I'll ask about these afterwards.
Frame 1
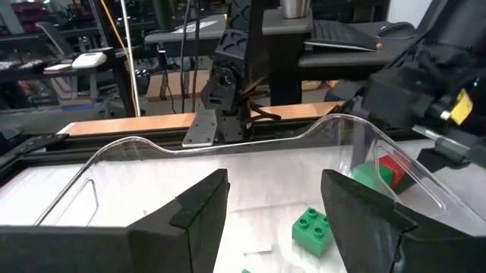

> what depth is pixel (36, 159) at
Roughly 404 mm from the viewpoint.
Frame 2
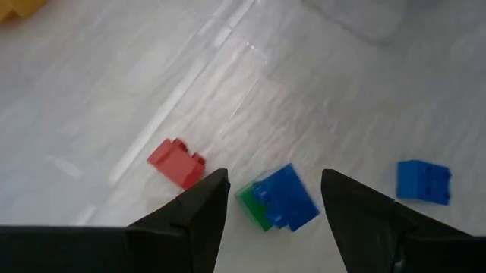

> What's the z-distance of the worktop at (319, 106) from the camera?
219 mm, roughly.
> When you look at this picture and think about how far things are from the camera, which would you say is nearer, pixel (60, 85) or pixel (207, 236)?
The closer one is pixel (207, 236).
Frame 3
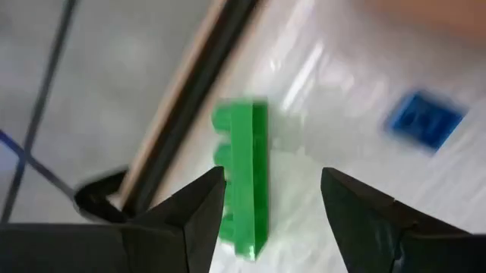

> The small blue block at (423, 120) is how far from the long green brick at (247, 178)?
It comes to 130 mm.
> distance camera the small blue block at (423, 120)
I'd estimate 161 mm.
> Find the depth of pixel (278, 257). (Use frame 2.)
It's roughly 190 mm from the lens.
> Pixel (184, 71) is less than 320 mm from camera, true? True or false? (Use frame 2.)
true
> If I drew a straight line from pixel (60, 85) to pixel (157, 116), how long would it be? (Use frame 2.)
Straight line: 76 mm.
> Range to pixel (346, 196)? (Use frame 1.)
80 mm from the camera.
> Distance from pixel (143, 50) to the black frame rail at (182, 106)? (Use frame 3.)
Roughly 807 mm in a straight line.
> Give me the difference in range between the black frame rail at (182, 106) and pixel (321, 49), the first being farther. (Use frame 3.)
Around 35 mm, I think.
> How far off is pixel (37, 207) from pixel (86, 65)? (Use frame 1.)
That's roughly 1448 mm.
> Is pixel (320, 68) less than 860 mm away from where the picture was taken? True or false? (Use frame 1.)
true
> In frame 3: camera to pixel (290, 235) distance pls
Around 227 mm.
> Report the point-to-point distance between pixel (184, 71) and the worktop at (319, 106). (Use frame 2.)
Straight line: 120 mm.
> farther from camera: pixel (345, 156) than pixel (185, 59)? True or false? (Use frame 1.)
false
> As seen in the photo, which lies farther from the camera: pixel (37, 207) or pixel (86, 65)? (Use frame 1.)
Pixel (86, 65) is further away.
